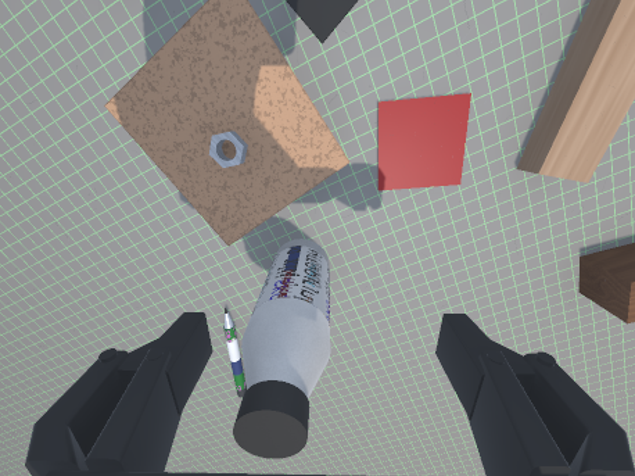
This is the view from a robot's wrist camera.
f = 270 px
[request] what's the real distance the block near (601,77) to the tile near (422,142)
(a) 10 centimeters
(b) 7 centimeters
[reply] (a)
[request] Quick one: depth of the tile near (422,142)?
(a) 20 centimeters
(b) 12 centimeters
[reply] (a)
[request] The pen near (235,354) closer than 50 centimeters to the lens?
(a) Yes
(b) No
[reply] (a)
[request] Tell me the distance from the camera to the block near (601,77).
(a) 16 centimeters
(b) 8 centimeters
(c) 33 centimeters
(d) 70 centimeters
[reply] (a)
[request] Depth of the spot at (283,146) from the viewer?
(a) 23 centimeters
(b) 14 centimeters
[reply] (b)
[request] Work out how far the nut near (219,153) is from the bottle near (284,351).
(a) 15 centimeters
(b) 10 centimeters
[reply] (b)
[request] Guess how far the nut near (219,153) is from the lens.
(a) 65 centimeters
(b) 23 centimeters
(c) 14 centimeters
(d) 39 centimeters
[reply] (c)
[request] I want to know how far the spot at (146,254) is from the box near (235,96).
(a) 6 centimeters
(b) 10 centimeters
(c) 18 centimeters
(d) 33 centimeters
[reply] (c)
